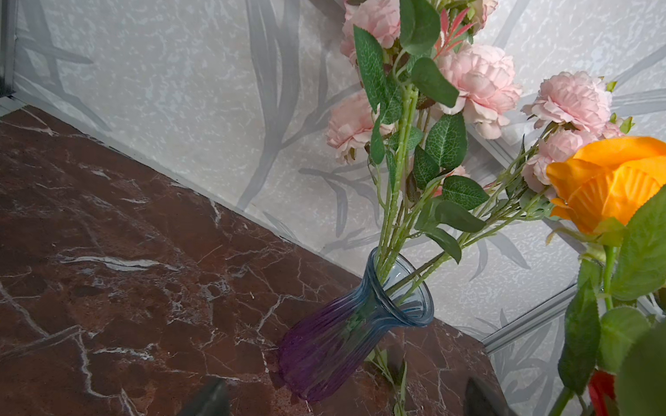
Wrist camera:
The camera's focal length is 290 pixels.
the spot at pixel (617,302) vs the spot at pixel (640,131) farther: the spot at pixel (640,131)
the spot at pixel (35,187) distance to camera: 39.3 centimetres
lens-to-spot at pixel (419,322) distance: 31.2 centimetres
the spot at pixel (146,98) camera range: 50.9 centimetres
Distance (the spot at pixel (281,272), the spot at pixel (419,307)): 28.4 centimetres
camera depth of the spot at pixel (281,272): 54.5 centimetres
